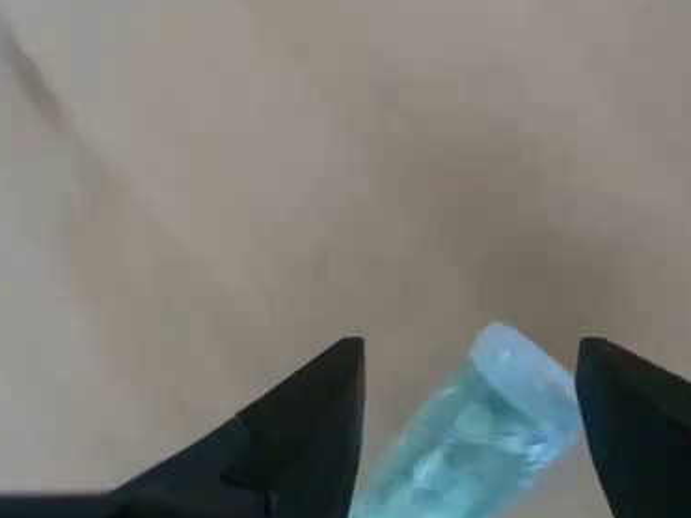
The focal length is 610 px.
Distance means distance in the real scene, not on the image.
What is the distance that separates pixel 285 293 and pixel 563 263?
6.4 centimetres

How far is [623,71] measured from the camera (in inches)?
4.74

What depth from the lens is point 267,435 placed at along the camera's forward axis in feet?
0.226

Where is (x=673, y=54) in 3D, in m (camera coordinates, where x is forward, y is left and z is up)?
(0.118, -0.069, 0.043)

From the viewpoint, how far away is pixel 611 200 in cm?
12.4

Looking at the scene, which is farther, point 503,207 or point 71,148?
point 71,148

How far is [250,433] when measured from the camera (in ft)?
0.228

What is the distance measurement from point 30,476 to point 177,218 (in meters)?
0.078

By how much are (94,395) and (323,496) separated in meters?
0.100

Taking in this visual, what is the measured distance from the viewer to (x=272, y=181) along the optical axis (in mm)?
141

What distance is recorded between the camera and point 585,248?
0.414 ft

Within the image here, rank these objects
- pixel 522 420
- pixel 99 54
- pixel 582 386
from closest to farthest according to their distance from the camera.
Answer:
1. pixel 582 386
2. pixel 522 420
3. pixel 99 54

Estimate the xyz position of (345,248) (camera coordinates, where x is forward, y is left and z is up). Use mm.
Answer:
(139, -1, 2)

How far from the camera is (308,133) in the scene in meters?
0.138

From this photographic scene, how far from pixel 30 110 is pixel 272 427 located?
0.387 ft

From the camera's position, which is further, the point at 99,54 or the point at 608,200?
the point at 99,54

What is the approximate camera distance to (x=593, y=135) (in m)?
0.123
